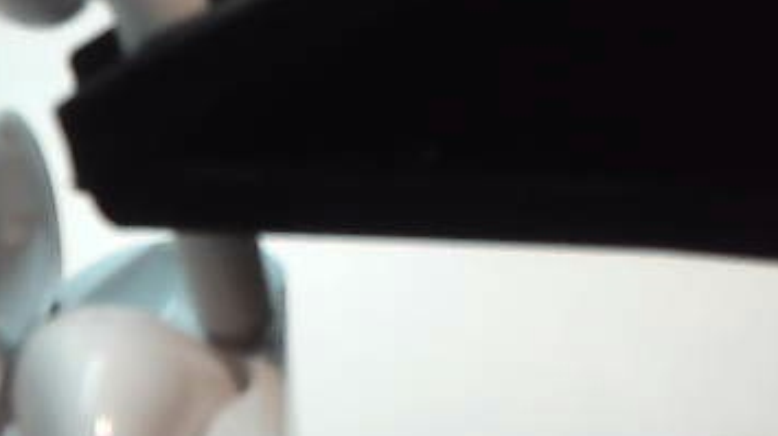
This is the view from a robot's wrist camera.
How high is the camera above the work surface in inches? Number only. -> 9.0
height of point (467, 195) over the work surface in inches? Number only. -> 7.2
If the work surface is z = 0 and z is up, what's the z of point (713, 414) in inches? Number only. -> 0.0
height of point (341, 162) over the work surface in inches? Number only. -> 7.1
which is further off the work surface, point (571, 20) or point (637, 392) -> point (571, 20)
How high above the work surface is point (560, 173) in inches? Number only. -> 7.3
